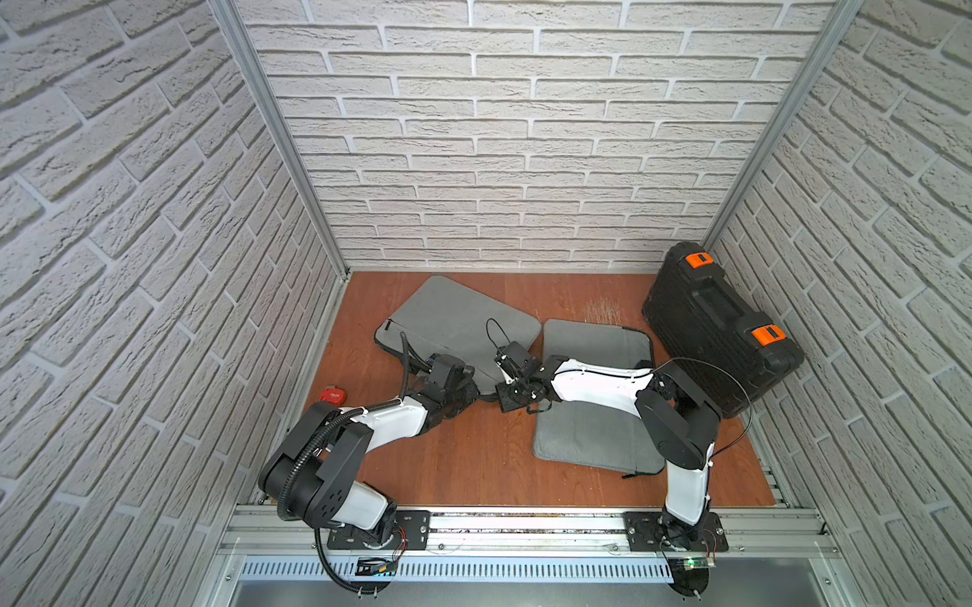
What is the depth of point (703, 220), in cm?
112.0
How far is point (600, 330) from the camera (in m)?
1.054
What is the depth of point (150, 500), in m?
0.581
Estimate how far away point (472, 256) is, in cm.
123.6
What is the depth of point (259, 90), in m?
0.811
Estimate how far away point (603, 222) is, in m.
1.132
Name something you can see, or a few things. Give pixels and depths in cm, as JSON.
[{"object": "black plastic tool case", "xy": [695, 313], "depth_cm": 87.7}, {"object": "grey laptop sleeve", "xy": [614, 439], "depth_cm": 84.6}, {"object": "aluminium base rail", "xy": [458, 531], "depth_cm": 76.5}]
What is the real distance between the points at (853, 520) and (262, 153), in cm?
145.7
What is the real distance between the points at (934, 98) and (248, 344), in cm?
130.8
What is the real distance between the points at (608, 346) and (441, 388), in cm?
51.0
